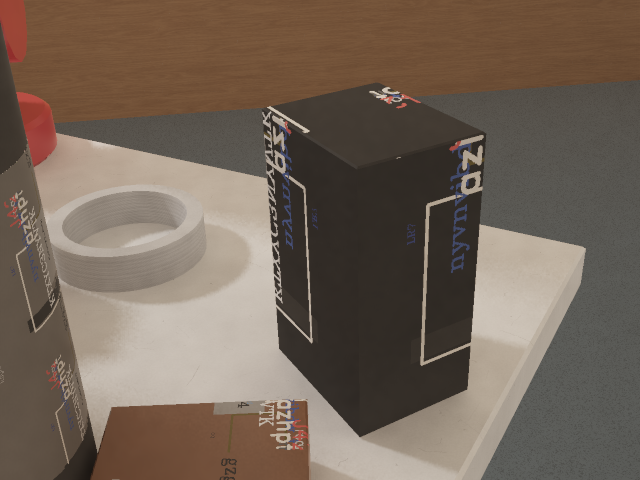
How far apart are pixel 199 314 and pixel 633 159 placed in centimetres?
259.1

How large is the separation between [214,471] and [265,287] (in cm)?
18.2

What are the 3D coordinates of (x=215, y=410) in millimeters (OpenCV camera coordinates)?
(-42, 69, 325)

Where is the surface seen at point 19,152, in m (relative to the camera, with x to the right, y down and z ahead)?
(-0.093, -0.027, 0.250)

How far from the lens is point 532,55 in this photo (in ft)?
11.000

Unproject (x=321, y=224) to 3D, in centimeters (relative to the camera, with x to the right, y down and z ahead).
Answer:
(0.1, -0.6, 33.2)

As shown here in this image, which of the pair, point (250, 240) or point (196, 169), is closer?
point (250, 240)

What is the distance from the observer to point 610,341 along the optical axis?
6.140ft

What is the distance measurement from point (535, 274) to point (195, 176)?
0.875 feet

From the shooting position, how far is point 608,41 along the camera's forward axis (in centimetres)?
336.4

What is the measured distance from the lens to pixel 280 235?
0.373 meters

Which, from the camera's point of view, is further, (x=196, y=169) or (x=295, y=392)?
(x=196, y=169)

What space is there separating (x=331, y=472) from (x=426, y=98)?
311.9 centimetres

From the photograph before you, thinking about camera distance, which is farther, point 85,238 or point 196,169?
point 196,169

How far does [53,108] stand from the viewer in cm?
321.0

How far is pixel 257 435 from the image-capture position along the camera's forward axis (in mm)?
311

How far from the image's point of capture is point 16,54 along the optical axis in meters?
0.598

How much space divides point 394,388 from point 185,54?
298.0 centimetres

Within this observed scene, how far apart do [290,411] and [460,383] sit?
3.76 inches

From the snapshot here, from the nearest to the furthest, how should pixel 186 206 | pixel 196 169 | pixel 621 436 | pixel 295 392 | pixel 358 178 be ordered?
pixel 358 178
pixel 295 392
pixel 186 206
pixel 196 169
pixel 621 436

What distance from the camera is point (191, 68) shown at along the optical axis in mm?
3201

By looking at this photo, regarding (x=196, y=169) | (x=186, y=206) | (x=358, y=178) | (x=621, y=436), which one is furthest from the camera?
(x=621, y=436)

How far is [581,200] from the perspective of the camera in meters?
2.499
